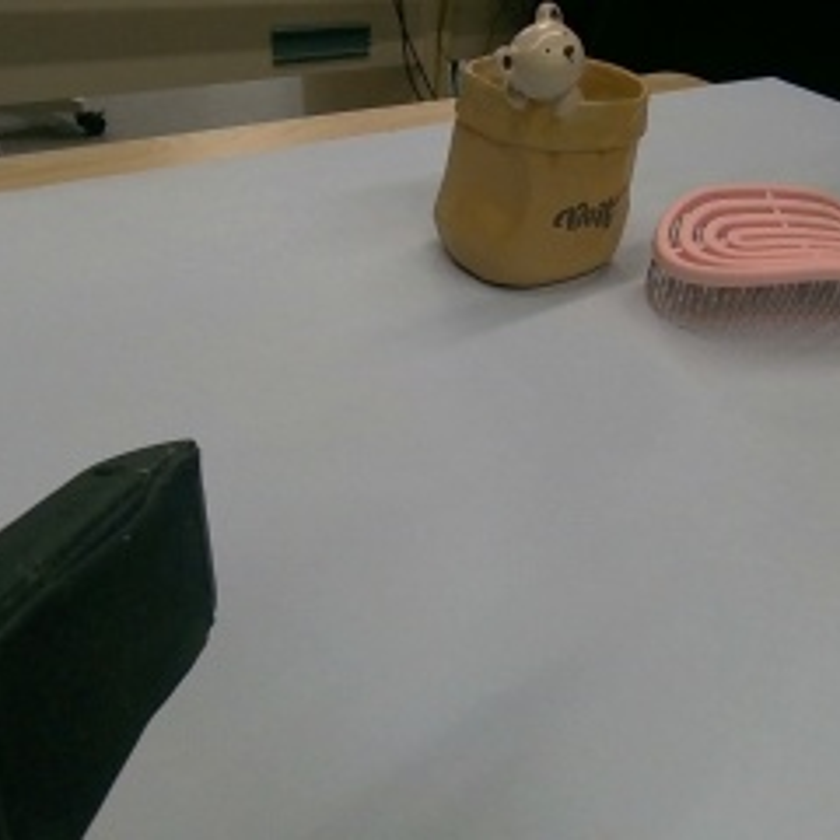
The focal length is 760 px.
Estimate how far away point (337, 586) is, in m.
0.195
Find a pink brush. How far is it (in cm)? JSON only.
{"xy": [768, 253], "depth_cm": 30.8}
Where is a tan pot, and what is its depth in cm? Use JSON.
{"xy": [537, 183], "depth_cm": 29.5}
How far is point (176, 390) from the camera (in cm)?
24.9
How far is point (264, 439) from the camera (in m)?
0.236
